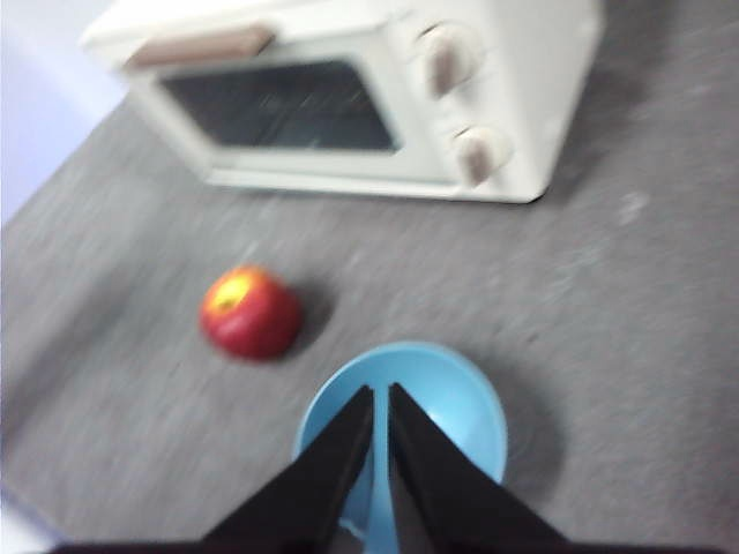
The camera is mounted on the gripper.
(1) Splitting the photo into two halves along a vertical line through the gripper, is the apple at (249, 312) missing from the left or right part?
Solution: right
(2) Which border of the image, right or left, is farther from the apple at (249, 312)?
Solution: right
